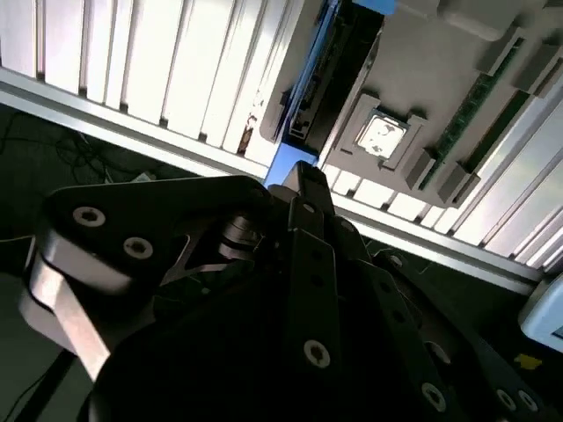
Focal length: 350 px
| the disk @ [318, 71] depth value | 16 cm |
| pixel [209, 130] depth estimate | 34 cm |
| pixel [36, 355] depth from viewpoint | 139 cm |
